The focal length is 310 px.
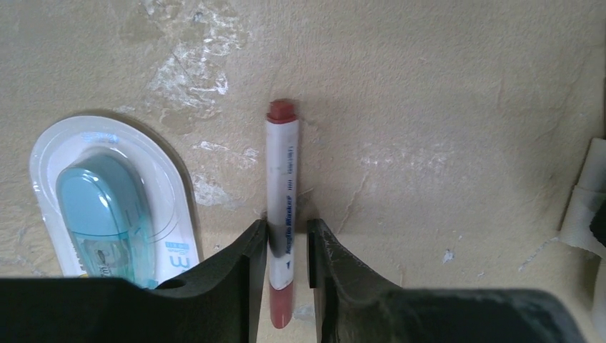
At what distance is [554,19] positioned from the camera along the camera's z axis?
110 millimetres

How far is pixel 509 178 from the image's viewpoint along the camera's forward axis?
0.137m

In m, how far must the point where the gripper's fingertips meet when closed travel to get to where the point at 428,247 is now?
0.070

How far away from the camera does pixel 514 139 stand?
0.130 metres

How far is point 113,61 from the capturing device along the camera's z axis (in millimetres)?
121

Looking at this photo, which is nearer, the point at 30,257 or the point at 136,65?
the point at 136,65

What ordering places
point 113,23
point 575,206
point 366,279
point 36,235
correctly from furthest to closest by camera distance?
1. point 36,235
2. point 575,206
3. point 113,23
4. point 366,279

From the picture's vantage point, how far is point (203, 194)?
14.5cm

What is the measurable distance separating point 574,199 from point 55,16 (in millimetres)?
227

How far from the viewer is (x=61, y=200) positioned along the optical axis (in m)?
0.128

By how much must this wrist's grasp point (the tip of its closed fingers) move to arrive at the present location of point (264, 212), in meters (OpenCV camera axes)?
(-0.013, -0.007, 0.000)

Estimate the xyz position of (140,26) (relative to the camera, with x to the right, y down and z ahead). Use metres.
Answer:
(-0.063, -0.056, 0.115)

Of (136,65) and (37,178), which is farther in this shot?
(37,178)

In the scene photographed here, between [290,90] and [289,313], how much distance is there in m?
0.120

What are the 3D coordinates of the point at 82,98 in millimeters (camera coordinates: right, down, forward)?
(-94, -32, 127)

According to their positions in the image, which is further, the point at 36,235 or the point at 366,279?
the point at 36,235

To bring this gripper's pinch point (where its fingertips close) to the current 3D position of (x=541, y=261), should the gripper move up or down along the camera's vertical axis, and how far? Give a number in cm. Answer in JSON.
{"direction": "down", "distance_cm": 2.0}

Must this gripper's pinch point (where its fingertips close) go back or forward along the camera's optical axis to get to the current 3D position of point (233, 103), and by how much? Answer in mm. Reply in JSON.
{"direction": "back", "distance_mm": 22}

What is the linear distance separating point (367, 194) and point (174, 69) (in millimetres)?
98

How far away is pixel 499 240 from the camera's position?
0.151 meters

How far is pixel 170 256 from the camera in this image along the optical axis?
160 millimetres

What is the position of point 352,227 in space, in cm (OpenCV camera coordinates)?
(2.2, 2.6, 15.1)

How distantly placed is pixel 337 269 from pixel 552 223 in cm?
12.5

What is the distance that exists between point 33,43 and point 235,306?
13.0 cm

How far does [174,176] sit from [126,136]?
0.026 meters

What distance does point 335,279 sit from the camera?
0.252ft

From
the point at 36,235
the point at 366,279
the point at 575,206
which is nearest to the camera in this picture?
the point at 366,279
